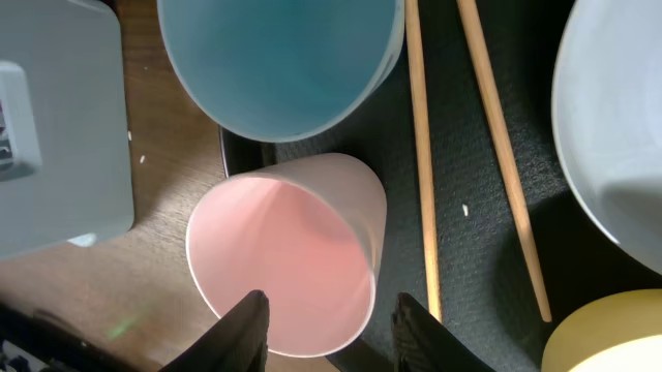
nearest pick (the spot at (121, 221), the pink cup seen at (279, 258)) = pink cup seen at (279, 258)
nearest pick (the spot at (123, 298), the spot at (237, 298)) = spot at (237, 298)
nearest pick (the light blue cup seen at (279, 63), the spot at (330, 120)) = spot at (330, 120)
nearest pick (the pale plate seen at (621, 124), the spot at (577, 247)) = pale plate seen at (621, 124)
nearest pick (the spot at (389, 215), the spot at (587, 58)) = spot at (587, 58)
